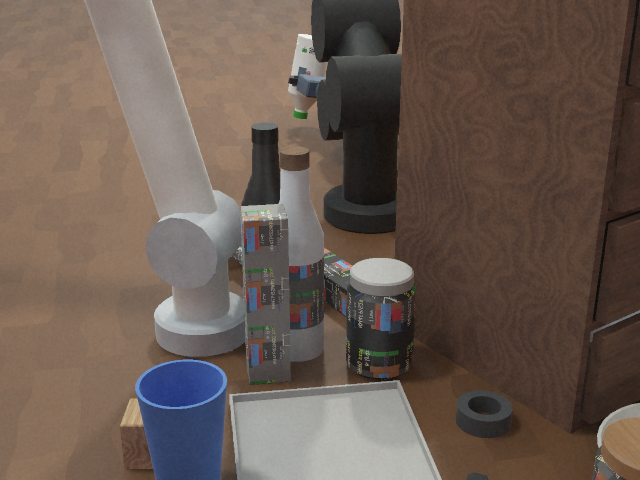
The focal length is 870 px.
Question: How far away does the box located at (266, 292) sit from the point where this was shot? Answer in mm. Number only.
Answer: 868

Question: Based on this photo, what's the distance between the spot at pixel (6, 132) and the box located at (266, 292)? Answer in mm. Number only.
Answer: 1109

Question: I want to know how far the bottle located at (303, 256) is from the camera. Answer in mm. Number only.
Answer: 902

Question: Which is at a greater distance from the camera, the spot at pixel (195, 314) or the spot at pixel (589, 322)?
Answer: spot at pixel (195, 314)

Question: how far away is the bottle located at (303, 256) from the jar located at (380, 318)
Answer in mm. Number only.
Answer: 102

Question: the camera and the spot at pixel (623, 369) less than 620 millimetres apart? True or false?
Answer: false

